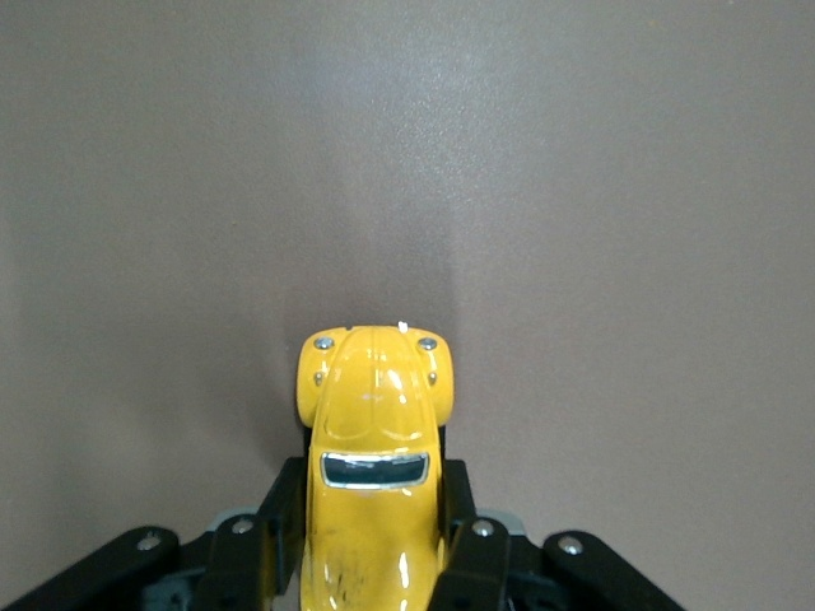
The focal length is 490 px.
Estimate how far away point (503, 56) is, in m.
0.162
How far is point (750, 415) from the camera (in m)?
0.179
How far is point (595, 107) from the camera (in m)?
0.166
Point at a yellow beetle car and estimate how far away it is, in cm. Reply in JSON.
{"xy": [373, 472], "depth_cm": 13.2}
